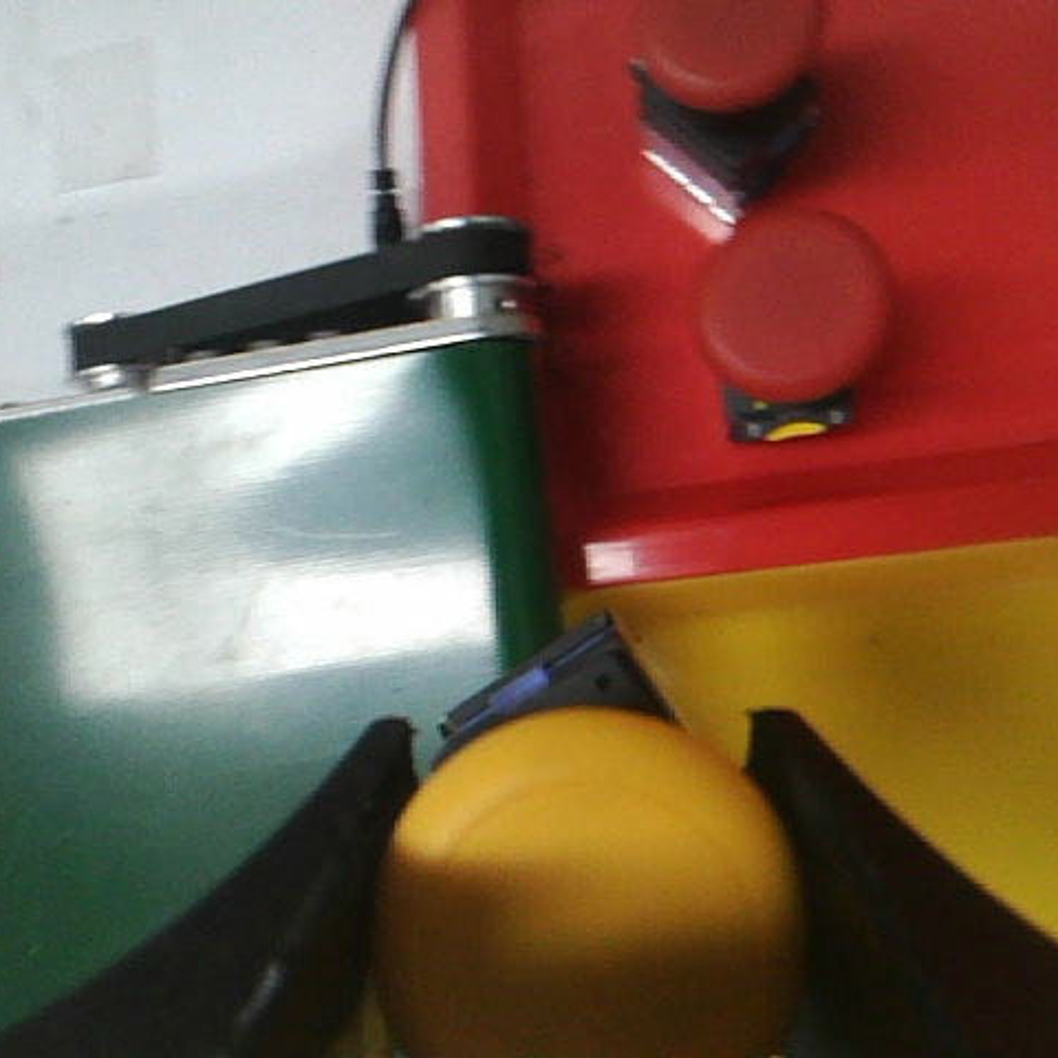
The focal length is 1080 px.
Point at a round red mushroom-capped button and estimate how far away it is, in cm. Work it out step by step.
Position in the image: (794, 292)
Edges: (697, 306), (889, 306)
Apparent size = 889 - 697 = 192 px
Actual size ≈ 3.6 cm
Depth = focal length · actual size / apparent size = 1080 · 3.6 / 192 = 20.2 cm
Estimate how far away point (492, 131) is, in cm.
27.6
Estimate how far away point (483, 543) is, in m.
0.221
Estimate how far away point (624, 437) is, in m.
0.283
